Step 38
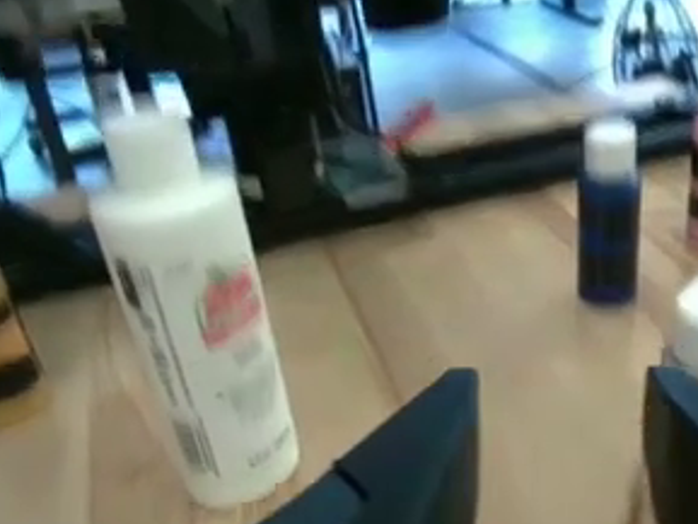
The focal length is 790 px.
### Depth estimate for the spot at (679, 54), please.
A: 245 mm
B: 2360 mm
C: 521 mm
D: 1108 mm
B

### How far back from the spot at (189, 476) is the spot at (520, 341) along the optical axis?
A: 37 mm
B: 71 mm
B

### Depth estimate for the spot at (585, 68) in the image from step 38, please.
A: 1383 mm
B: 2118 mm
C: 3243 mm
C

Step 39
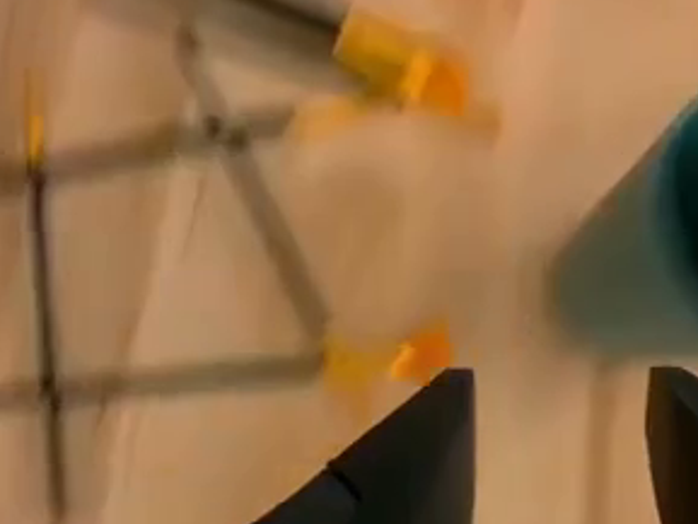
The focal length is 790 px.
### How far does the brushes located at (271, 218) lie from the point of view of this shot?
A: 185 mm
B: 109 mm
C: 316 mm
C

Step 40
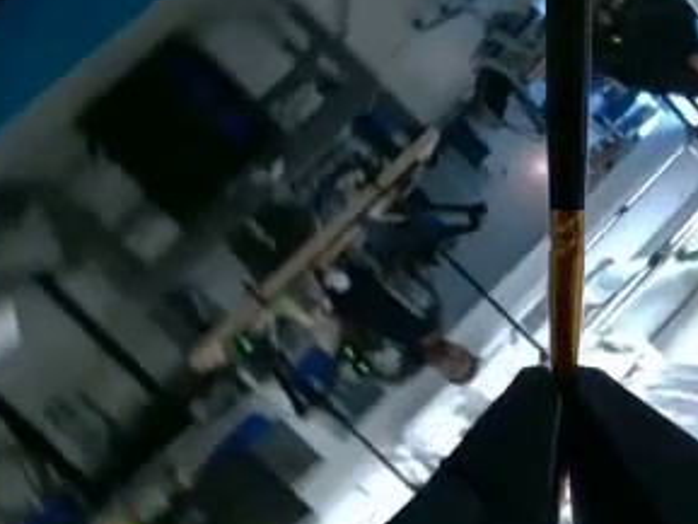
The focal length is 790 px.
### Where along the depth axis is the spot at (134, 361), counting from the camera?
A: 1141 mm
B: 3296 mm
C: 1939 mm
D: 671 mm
B

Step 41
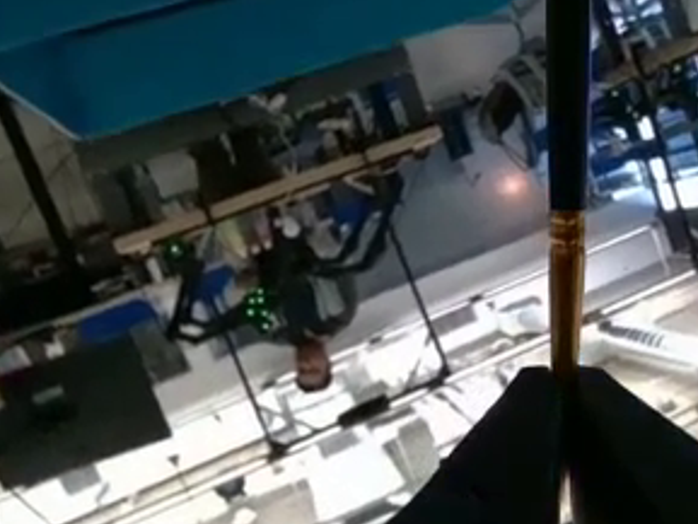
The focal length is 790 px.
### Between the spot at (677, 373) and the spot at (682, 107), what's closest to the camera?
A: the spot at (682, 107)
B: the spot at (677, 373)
A

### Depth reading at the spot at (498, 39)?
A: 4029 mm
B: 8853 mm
A

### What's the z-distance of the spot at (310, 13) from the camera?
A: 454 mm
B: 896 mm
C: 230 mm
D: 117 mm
A

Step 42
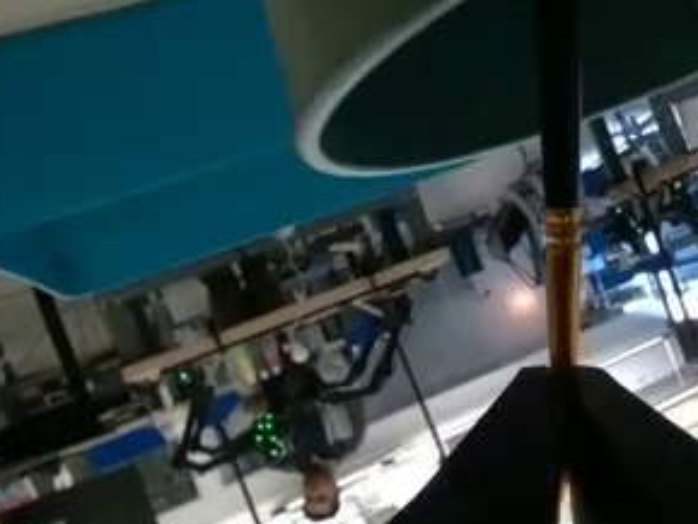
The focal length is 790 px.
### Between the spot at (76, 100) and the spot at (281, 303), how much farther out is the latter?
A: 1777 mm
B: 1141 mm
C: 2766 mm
C

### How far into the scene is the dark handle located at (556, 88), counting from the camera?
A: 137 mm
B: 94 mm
B

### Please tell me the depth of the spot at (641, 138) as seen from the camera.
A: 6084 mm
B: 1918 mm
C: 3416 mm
C

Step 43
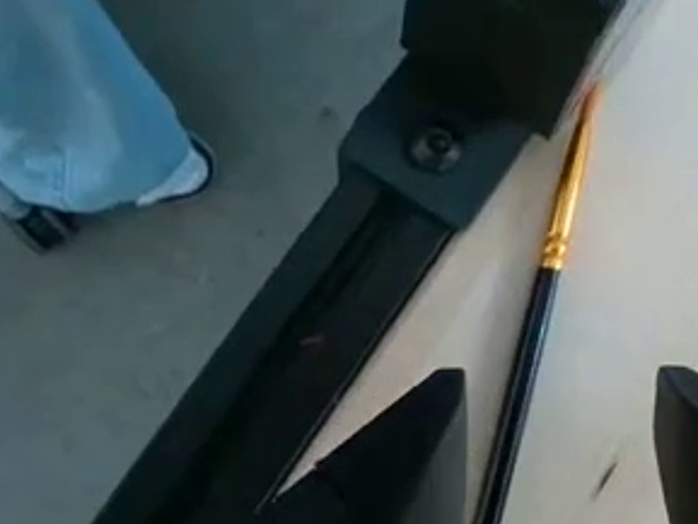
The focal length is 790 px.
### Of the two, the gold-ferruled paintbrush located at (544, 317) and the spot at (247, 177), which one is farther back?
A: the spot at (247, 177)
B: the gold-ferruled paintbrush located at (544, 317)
A

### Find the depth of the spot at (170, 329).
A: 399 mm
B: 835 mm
B

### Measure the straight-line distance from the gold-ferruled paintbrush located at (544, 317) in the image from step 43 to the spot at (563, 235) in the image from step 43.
14 mm

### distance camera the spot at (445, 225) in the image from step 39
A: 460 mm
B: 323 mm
B

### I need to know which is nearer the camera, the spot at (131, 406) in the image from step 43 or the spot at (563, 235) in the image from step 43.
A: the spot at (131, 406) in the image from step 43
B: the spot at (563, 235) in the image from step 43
B

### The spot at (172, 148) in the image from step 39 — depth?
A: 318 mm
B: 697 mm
A

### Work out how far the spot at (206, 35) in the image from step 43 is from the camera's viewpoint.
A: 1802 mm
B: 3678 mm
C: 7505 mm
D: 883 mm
D

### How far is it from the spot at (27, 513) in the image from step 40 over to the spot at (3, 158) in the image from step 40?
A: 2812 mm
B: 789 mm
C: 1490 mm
C

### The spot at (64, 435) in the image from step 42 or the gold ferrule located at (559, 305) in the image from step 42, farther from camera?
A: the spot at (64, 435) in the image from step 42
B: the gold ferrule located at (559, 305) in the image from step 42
A

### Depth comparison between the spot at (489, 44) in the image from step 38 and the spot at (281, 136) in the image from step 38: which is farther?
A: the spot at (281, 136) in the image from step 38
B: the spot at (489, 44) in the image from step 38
B

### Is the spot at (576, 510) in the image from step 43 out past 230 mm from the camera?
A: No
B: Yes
A

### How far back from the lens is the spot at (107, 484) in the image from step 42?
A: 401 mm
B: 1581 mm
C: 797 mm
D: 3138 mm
D

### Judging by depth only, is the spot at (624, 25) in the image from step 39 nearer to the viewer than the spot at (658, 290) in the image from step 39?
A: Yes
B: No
B

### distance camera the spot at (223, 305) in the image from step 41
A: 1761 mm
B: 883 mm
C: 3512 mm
C

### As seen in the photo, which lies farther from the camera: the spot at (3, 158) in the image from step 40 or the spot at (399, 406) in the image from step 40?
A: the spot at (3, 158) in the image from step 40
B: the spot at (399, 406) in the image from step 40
B

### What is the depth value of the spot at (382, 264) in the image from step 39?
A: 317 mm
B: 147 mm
A

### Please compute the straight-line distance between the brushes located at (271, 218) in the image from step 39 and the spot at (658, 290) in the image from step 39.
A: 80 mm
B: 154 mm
B

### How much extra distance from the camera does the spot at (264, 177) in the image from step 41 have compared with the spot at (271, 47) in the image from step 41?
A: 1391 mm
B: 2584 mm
B

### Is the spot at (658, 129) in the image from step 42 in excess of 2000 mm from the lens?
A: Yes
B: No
A

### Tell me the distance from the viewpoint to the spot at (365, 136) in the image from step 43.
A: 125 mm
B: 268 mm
A

